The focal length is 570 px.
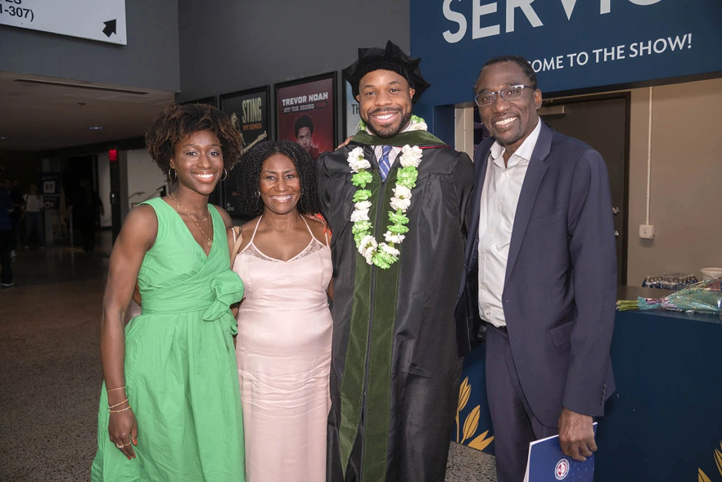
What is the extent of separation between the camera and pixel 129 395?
200cm

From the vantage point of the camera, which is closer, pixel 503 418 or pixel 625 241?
pixel 503 418

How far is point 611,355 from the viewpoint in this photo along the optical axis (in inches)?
110

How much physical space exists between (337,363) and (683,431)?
1.68 metres

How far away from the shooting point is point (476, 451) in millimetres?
3418

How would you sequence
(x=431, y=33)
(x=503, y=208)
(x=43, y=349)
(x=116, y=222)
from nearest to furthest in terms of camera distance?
(x=503, y=208), (x=431, y=33), (x=43, y=349), (x=116, y=222)

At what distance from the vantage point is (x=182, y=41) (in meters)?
5.54

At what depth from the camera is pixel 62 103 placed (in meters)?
7.39

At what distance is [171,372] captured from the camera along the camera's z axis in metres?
2.01

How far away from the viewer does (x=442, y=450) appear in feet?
6.83

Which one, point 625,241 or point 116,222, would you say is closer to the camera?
point 625,241

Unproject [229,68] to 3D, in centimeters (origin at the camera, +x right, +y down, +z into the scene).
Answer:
(-116, -153, 505)

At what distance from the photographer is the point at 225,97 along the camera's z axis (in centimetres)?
510

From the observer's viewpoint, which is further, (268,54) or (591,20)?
(268,54)

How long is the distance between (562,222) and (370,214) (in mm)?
661

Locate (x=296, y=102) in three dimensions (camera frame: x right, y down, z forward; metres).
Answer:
(-0.50, -1.07, 4.44)

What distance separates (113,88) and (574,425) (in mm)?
5279

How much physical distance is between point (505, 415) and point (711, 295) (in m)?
1.26

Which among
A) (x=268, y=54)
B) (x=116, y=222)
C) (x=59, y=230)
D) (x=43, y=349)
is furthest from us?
(x=59, y=230)

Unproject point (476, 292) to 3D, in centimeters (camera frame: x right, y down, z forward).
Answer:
(43, 19, 213)

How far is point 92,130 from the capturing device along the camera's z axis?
36.8 feet

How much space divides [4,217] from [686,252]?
8.95 metres

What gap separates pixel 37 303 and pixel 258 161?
6773 millimetres
